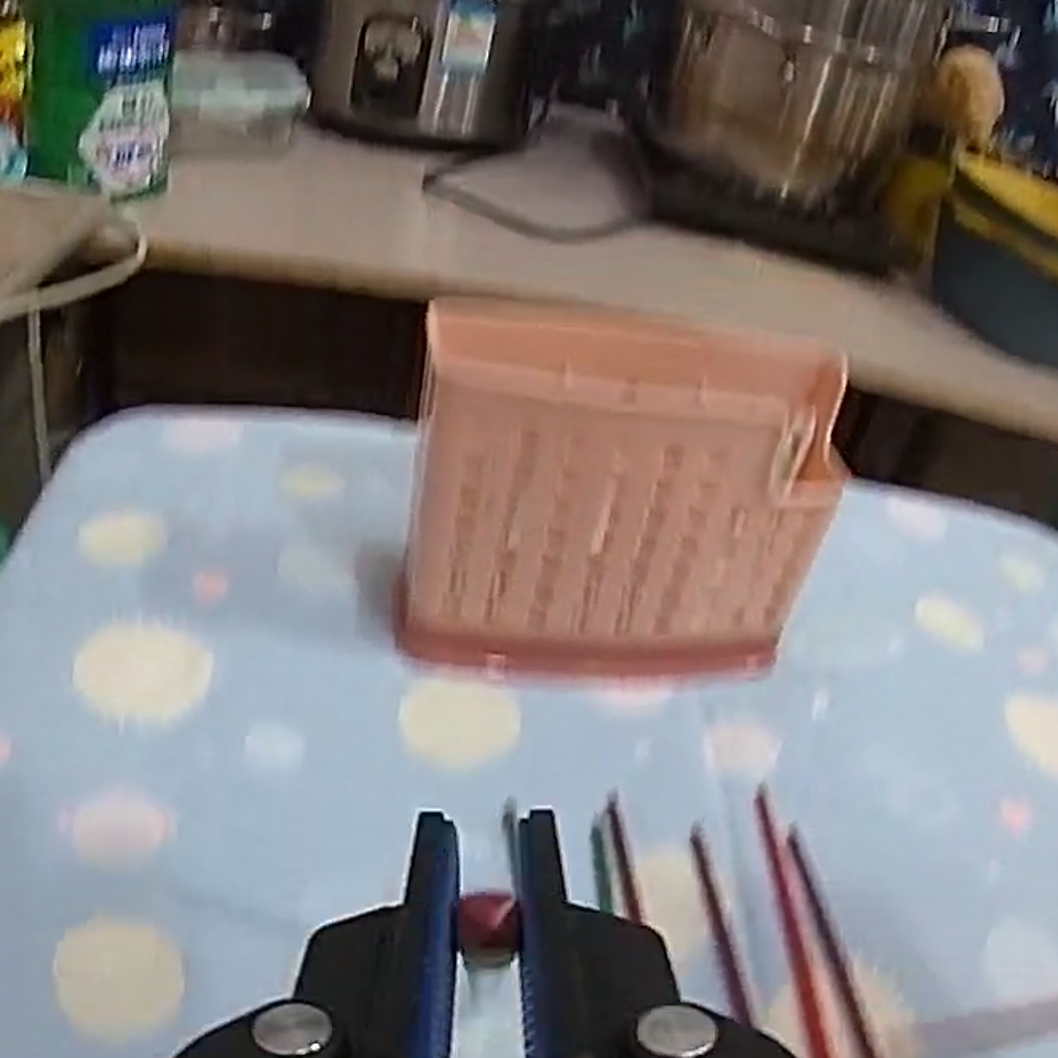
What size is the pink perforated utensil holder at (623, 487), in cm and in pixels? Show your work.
True span ≈ 15.9 cm
Edges: (607, 676), (644, 320)
Apparent span = √((644 − 607)² + (676 − 320)²) = 358 px
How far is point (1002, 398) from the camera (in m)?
0.739
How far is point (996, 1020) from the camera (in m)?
0.323
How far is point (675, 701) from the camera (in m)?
0.438
